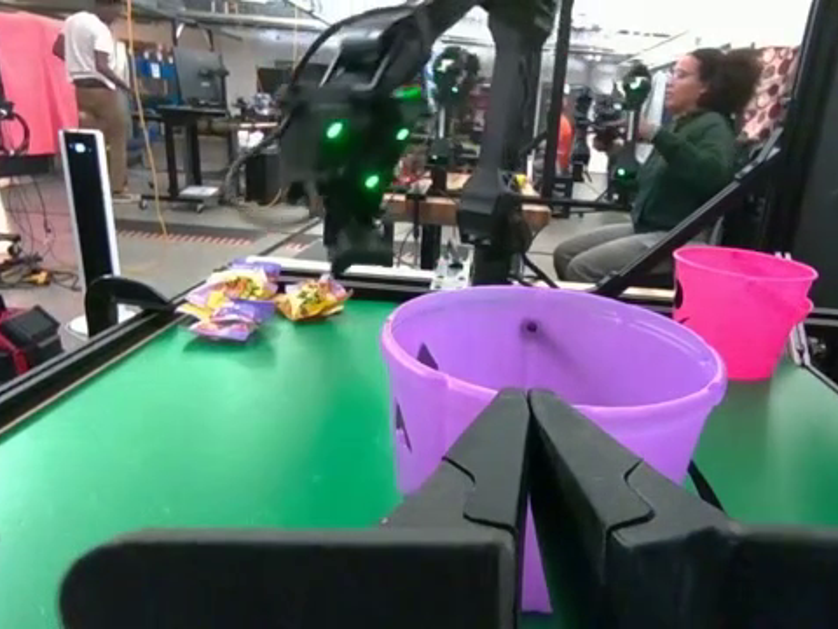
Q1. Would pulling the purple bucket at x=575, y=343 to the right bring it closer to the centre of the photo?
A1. No.

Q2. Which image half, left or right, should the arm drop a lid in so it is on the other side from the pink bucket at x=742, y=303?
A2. Left.

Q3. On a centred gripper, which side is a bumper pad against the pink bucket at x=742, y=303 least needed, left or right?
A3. Left.

